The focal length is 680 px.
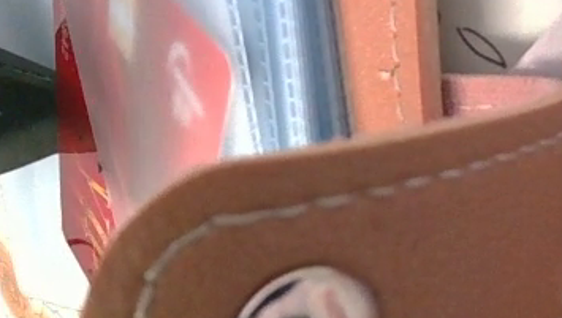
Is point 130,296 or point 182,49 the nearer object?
point 130,296

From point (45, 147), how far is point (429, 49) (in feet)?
0.343

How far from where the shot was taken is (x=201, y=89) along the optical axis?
0.094 metres

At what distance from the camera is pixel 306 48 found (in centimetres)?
7.7

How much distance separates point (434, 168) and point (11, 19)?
0.138 m

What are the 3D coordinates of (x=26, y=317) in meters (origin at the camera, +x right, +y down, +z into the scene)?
(-0.095, 0.059, 0.256)

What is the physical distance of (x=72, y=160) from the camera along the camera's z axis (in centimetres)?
13.7

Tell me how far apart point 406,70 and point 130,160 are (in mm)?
61

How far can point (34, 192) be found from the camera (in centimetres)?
20.6

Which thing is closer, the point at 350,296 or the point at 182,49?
the point at 350,296

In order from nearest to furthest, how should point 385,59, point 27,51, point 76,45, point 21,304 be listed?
point 385,59 → point 76,45 → point 27,51 → point 21,304

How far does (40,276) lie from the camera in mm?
225

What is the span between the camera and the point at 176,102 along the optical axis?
0.330ft

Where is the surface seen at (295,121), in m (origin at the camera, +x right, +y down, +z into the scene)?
(0.002, -0.004, 0.080)

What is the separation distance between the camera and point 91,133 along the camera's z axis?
0.126m

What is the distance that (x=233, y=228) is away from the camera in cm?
4.2

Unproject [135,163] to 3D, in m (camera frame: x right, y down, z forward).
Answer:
(-0.024, 0.001, 0.116)

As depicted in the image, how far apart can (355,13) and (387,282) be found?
36mm

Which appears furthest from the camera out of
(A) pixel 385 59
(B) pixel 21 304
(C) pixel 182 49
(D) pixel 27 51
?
(B) pixel 21 304

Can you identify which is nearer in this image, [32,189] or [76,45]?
[76,45]

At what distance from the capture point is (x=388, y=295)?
0.155ft
